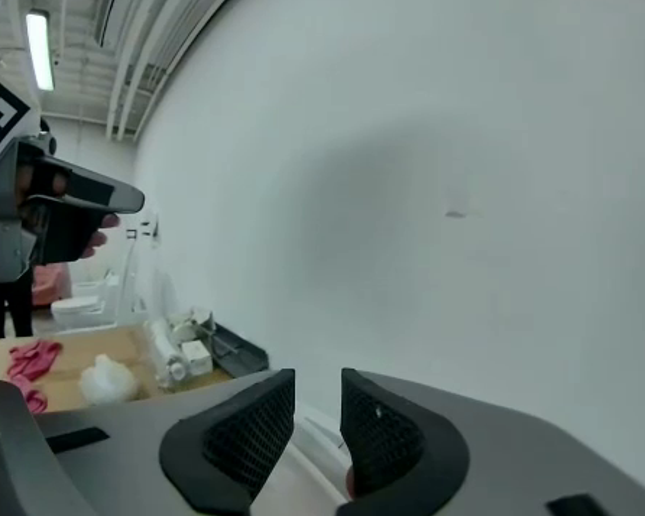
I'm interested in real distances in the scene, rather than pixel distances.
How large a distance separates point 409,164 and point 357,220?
126mm

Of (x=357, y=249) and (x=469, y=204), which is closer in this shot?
(x=469, y=204)

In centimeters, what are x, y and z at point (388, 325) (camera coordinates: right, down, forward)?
(10.9, 11.1, 34.4)

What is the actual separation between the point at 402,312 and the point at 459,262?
0.375 ft

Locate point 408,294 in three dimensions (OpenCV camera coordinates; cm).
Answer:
(13.4, 5.5, 32.8)

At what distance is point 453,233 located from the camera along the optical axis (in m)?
0.292

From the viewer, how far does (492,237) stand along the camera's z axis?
0.862 feet

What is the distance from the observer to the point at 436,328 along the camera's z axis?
0.993ft

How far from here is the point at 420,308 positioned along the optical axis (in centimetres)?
31.7

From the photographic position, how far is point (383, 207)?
35.1 cm

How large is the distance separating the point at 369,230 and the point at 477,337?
0.235m

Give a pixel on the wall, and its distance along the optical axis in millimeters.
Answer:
[492, 187], 260 millimeters

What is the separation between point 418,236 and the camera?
0.321 meters

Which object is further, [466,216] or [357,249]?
[357,249]

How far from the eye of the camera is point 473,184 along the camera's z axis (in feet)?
0.901

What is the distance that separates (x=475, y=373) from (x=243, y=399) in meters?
0.344

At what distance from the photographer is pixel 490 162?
0.849 feet
